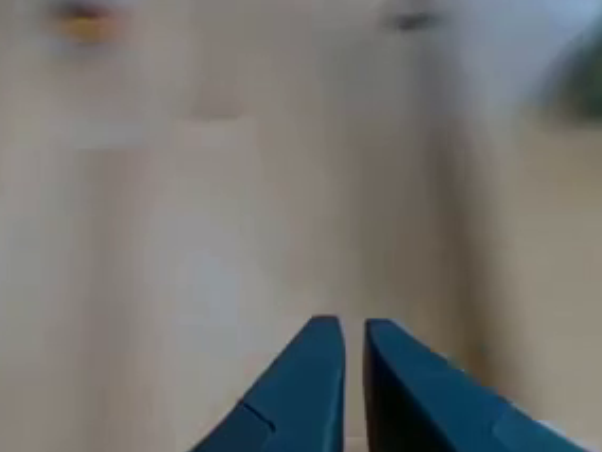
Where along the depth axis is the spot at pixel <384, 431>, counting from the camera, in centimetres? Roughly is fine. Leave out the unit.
9
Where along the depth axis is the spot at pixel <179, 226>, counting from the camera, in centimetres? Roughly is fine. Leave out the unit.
35
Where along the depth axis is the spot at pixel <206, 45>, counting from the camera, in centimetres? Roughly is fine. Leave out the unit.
40
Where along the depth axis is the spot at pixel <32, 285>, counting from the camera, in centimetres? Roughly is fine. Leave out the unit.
32
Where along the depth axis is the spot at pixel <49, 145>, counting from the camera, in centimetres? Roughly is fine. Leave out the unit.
35
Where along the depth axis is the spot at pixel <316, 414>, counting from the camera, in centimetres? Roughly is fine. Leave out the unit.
7
